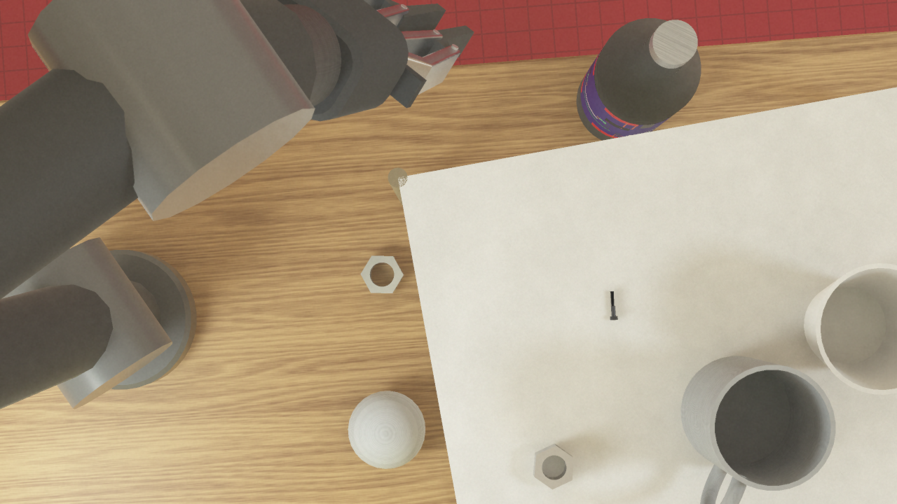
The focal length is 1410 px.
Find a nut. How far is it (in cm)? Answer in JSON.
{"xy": [560, 478], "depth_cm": 94.9}
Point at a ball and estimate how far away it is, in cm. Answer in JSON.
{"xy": [387, 430], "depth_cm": 116.6}
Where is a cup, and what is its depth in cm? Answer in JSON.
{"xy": [858, 328], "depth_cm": 96.2}
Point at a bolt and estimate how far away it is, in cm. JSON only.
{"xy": [612, 307], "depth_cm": 96.2}
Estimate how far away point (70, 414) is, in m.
1.23
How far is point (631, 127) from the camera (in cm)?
110.7
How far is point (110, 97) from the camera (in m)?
0.62
